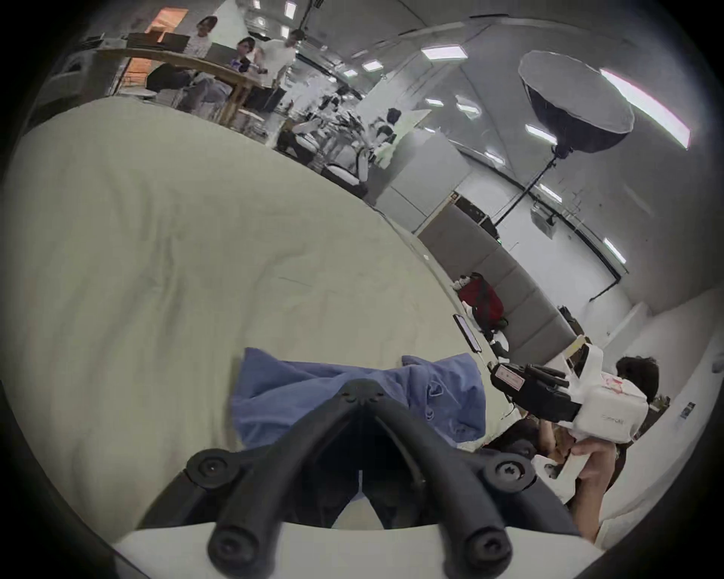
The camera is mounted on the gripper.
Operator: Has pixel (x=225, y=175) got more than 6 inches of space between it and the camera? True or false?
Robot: True
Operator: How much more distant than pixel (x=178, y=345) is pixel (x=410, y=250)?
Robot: 32.8 inches, approximately.
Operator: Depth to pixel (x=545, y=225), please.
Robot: Pixel (x=545, y=225) sits about 197.8 inches away.
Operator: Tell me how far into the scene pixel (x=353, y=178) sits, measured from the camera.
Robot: Pixel (x=353, y=178) sits about 109.1 inches away.
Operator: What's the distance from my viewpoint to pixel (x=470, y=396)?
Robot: About 10.1 inches.
